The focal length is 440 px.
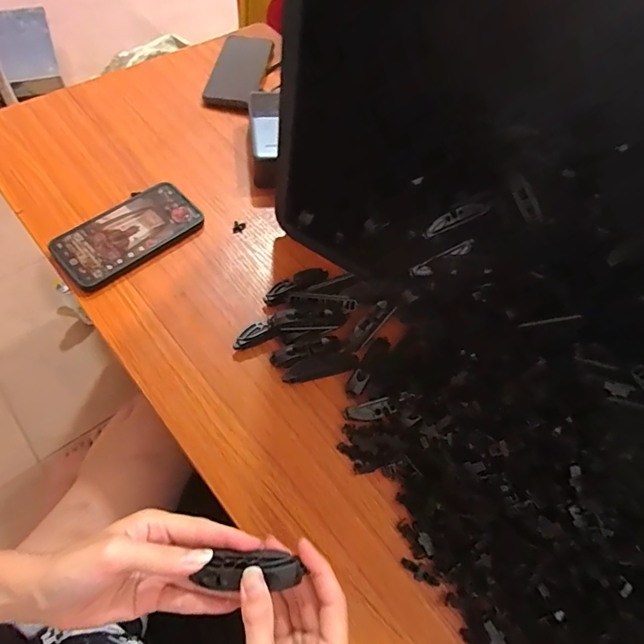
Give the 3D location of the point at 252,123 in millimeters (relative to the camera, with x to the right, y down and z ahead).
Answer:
(-94, -268, 597)

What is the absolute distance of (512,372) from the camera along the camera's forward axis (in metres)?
0.453

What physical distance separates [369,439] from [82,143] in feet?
1.739

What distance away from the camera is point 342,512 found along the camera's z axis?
0.407m

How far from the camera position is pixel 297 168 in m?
0.461

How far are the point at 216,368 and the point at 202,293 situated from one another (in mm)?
96

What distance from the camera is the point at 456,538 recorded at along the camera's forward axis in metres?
0.389

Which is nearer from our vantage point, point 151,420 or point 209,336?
point 209,336

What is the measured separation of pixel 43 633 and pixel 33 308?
989mm

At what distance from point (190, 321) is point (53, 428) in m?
0.730

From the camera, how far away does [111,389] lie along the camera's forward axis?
1.056 m

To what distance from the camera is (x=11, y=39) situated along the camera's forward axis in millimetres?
1529

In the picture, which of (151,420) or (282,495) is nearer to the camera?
(282,495)

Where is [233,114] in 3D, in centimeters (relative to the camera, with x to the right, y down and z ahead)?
(-13.1, -30.5, 65.1)

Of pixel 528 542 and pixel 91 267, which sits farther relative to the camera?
pixel 91 267

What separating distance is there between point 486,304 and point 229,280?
0.963 ft

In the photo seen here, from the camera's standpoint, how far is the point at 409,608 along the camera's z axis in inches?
14.90

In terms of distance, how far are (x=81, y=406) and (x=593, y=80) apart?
1.137 metres

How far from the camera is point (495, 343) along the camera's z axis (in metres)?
0.470

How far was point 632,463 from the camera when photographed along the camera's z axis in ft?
1.340

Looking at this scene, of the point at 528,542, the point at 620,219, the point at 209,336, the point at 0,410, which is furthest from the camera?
the point at 0,410

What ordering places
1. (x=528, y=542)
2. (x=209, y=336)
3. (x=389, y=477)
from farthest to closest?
1. (x=209, y=336)
2. (x=389, y=477)
3. (x=528, y=542)

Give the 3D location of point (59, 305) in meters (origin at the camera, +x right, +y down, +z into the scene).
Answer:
(-0.680, -0.042, 1.149)
